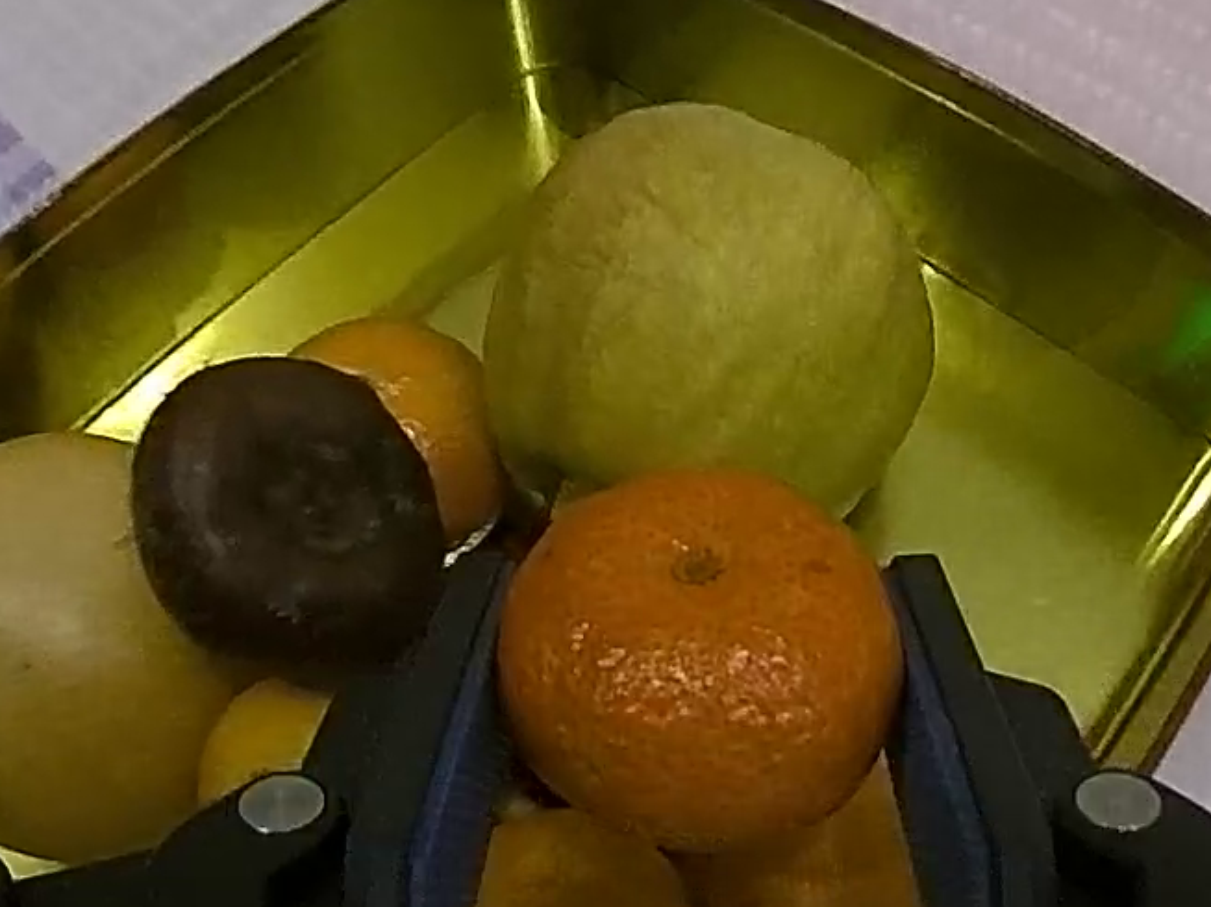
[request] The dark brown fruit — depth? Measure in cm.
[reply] about 12.5 cm
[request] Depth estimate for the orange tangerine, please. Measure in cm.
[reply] about 9.0 cm
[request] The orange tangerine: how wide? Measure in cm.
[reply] about 3.5 cm
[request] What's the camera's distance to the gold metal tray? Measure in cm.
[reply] about 17.0 cm
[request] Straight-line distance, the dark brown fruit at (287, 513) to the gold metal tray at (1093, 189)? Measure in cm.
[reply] about 12.5 cm
